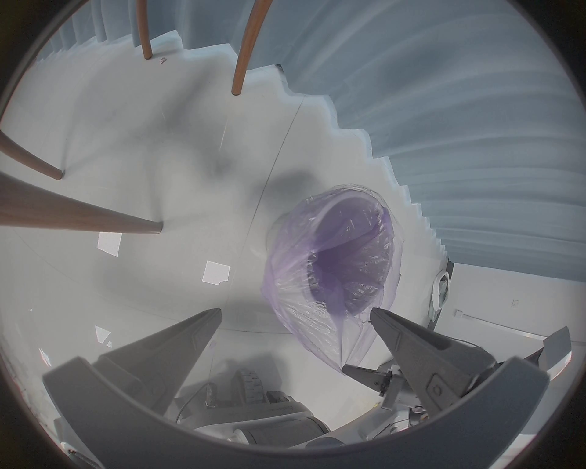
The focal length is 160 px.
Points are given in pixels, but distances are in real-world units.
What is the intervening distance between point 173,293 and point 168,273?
53mm

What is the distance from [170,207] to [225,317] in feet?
1.054

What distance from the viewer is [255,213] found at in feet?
1.342

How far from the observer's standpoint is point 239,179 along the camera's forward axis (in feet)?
1.249

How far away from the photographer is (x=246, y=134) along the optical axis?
14.65 inches

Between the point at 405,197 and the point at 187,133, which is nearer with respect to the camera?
the point at 187,133

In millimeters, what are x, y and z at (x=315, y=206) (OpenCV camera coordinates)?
(32, -40, 221)

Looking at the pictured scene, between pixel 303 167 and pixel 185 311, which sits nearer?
pixel 185 311

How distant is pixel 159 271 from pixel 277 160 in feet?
1.394

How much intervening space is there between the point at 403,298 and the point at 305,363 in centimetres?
78.0

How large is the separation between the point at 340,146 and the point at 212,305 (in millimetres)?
660

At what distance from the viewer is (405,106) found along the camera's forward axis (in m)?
0.325

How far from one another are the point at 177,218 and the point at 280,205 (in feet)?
0.879

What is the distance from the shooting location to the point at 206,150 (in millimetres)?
333

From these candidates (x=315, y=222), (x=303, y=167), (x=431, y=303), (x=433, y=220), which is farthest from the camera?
(x=431, y=303)

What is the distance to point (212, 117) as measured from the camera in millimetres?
323

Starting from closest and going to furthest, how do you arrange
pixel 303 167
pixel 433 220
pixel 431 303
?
1. pixel 303 167
2. pixel 433 220
3. pixel 431 303

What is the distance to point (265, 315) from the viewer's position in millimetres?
446

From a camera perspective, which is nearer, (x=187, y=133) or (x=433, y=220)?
(x=187, y=133)

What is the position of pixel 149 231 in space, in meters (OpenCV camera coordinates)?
(-0.273, -0.007, 0.236)

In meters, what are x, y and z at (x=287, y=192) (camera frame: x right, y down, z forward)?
(-0.015, -0.121, 0.446)

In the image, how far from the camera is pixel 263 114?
384 millimetres

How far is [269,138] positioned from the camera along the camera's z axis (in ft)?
1.320
